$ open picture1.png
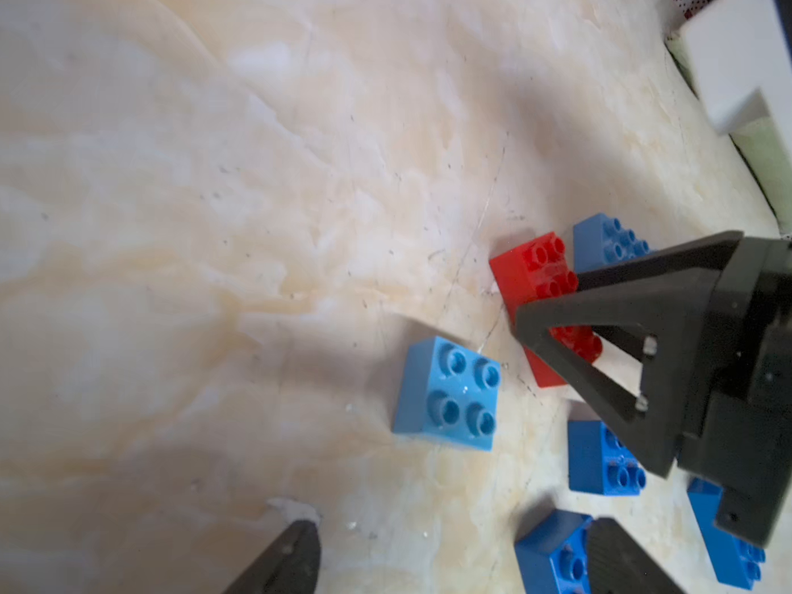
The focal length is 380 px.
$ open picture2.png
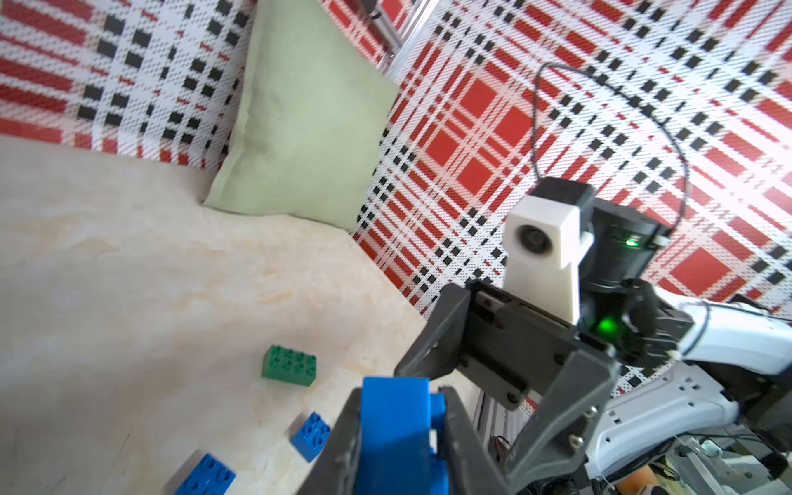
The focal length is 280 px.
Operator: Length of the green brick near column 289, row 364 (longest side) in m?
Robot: 0.066
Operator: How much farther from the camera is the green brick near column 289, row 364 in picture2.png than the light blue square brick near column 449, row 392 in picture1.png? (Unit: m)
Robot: 0.218
